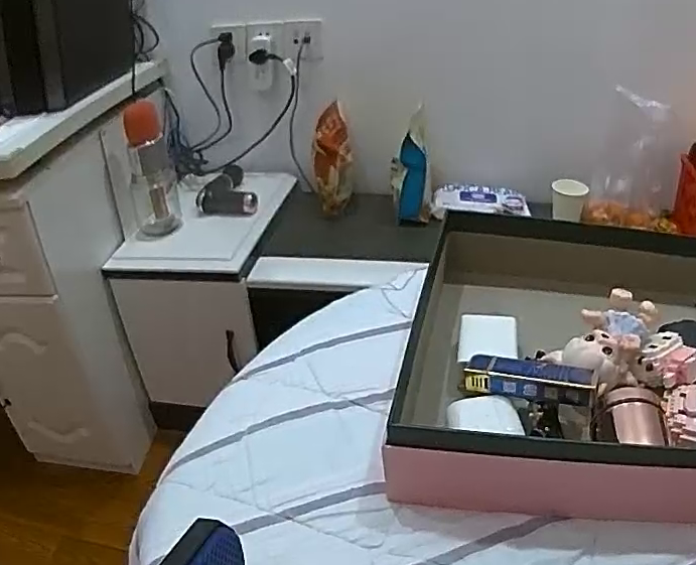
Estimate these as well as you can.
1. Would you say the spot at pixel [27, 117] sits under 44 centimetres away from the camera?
No
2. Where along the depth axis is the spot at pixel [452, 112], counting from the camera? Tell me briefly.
Approximately 124.9 centimetres.
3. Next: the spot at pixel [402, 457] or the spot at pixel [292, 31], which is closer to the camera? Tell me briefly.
Looks like the spot at pixel [402, 457].
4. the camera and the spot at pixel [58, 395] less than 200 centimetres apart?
Yes
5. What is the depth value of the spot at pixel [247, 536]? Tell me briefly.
It's 31.5 centimetres away.
